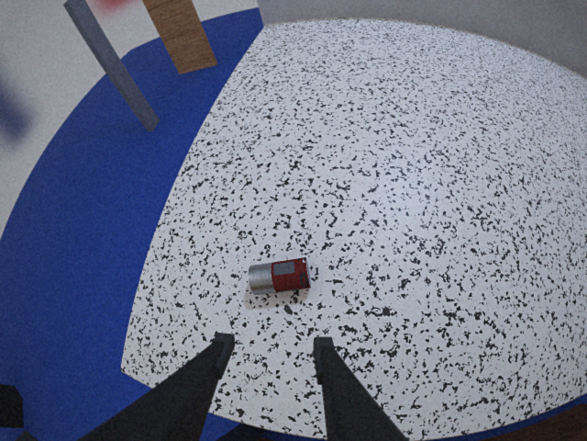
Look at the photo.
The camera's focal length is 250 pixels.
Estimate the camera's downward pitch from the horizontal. 61 deg
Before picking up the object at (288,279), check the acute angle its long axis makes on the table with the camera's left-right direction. 6 deg
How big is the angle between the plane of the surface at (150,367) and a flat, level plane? 0 deg
